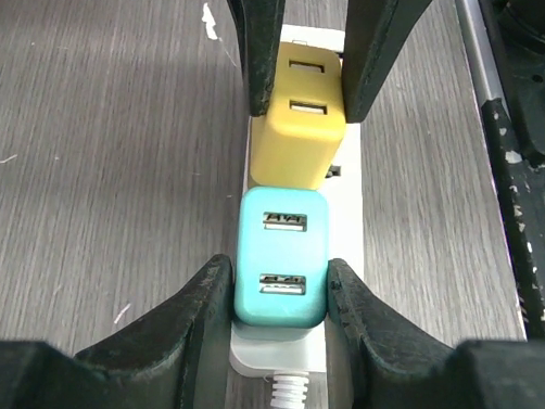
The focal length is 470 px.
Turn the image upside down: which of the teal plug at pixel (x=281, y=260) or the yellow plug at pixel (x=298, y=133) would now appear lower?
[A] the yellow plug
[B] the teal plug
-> [A]
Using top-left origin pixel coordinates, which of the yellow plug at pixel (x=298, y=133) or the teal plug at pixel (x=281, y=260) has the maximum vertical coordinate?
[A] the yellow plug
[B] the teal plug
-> [B]
